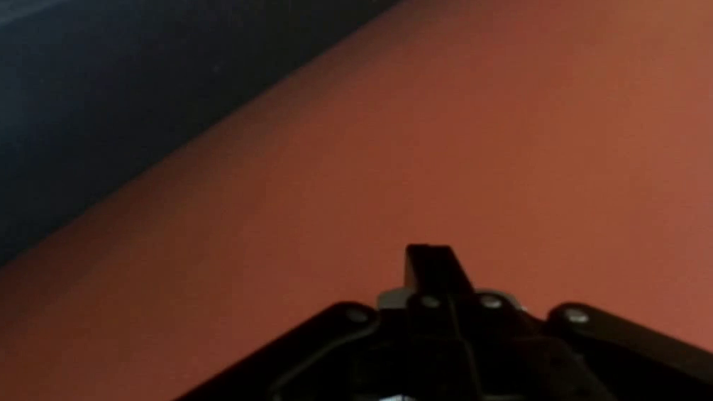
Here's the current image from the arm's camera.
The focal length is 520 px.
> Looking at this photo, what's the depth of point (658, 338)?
11.2cm
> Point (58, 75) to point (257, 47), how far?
11.9cm
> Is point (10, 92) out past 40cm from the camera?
no
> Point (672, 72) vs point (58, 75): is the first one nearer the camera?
no
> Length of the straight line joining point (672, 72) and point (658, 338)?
35.4cm
